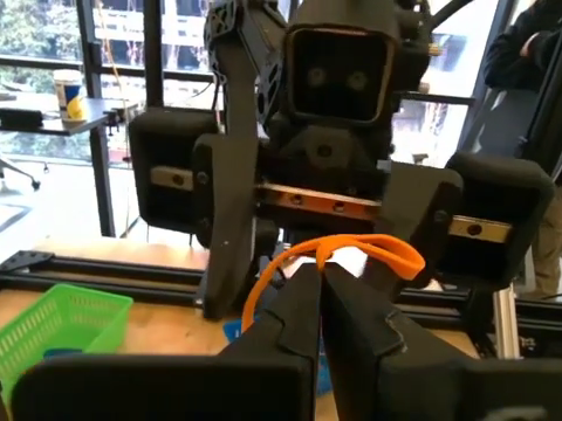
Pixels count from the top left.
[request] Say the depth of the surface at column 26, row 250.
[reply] ~63.2 cm.
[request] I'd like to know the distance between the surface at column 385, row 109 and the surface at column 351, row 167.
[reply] ~3.0 cm.
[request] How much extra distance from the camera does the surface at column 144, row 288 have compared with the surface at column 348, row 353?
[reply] ~51.3 cm.
